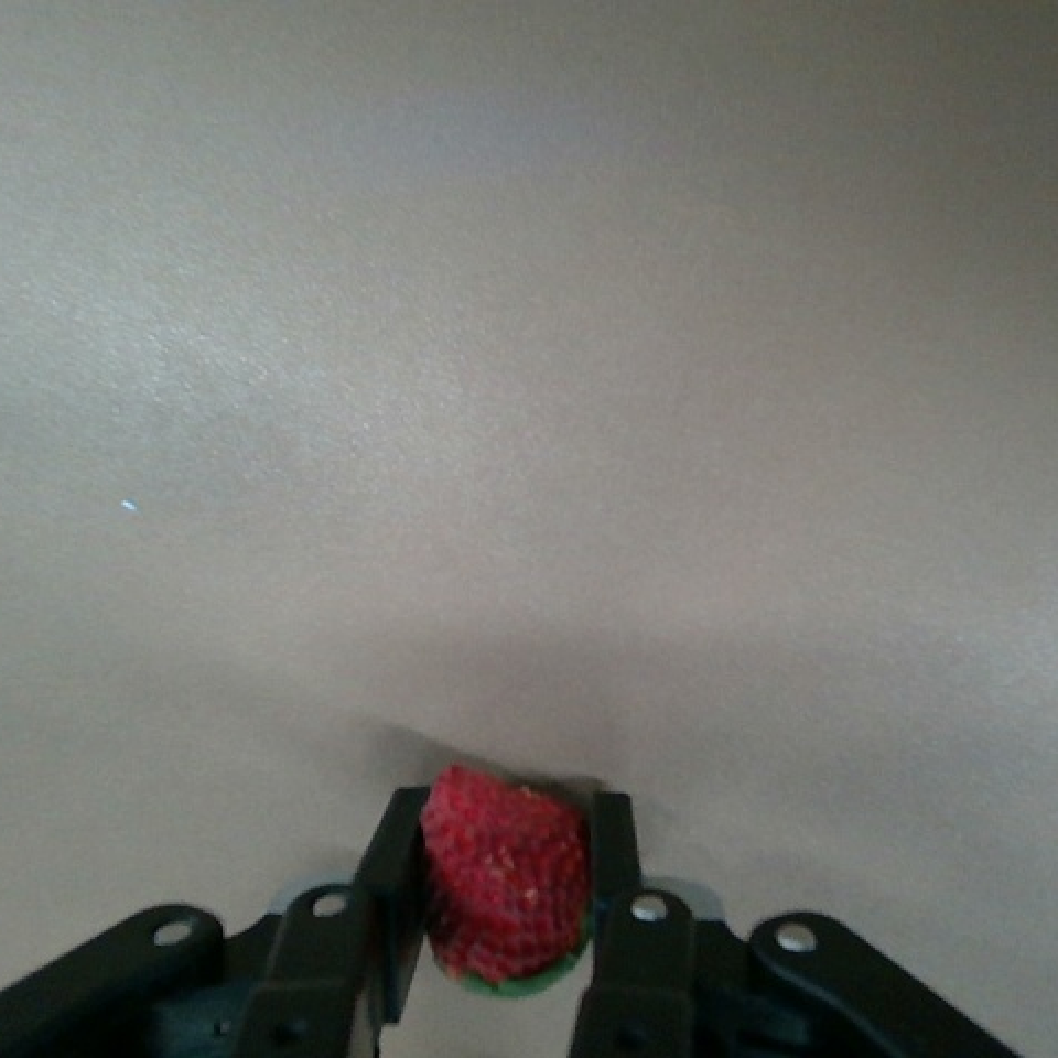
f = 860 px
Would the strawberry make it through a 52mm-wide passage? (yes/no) Yes.
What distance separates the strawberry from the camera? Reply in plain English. The strawberry sits about 131mm away.
